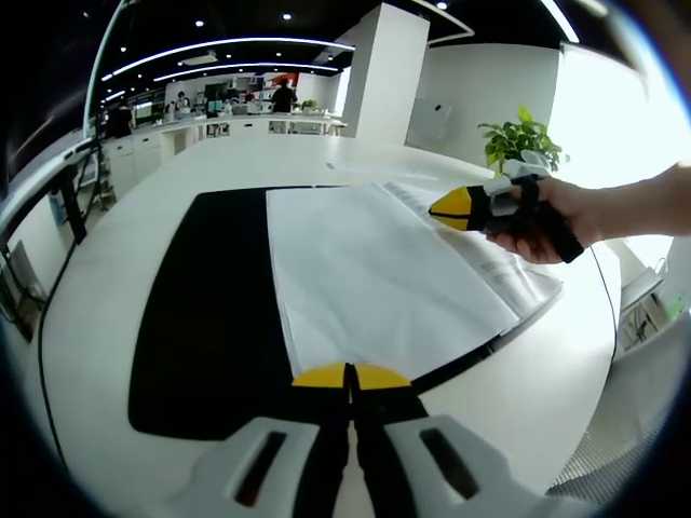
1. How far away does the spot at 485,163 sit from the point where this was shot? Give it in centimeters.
226
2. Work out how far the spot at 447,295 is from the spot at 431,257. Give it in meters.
0.05
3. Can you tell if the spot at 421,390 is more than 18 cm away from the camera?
no
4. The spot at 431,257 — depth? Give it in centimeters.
22
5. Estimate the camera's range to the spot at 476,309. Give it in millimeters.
165
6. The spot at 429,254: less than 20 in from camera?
yes
